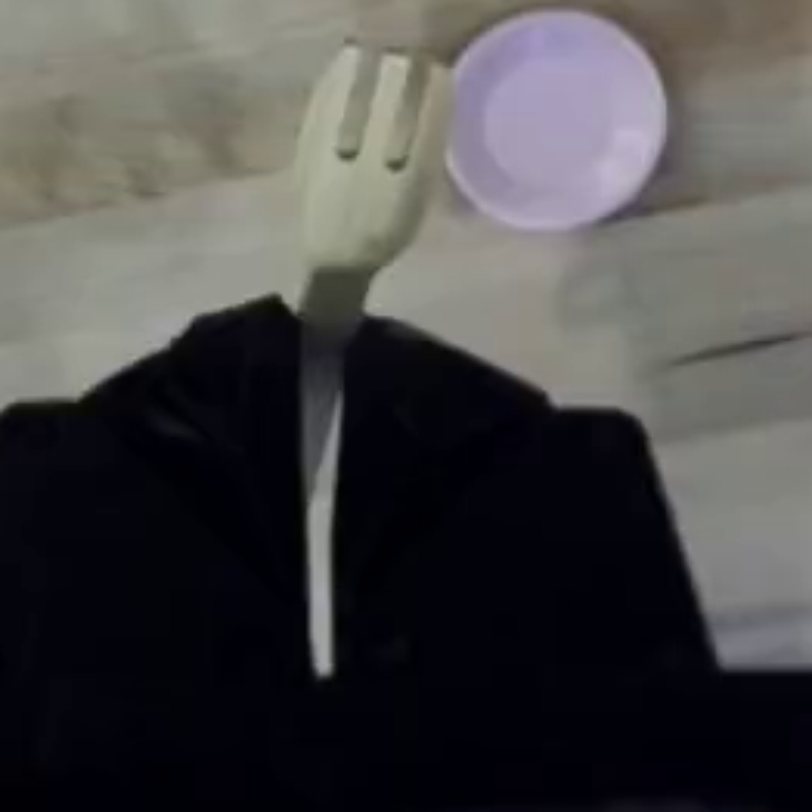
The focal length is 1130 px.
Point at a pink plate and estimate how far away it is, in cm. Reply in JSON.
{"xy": [559, 97], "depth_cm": 40.4}
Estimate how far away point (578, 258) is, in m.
0.423
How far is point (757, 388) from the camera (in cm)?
42.7
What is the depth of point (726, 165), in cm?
40.8
